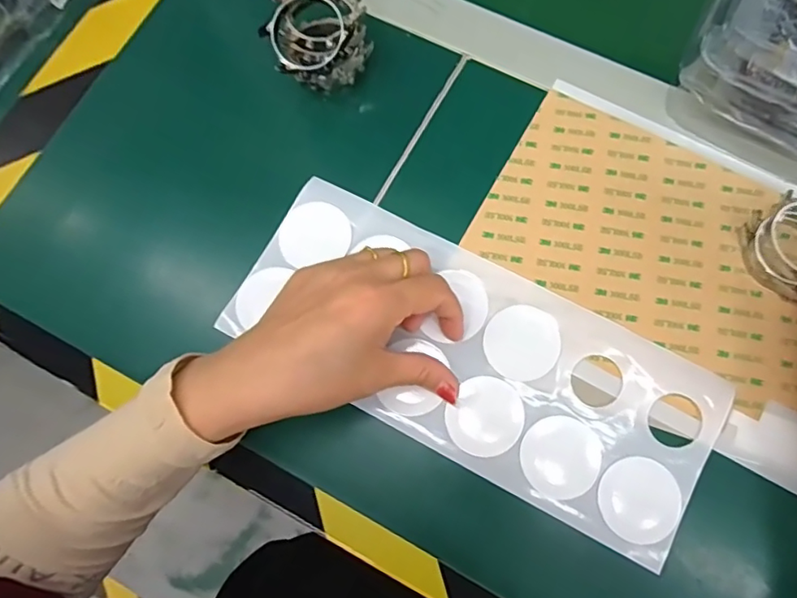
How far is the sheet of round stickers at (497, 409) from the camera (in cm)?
30.9
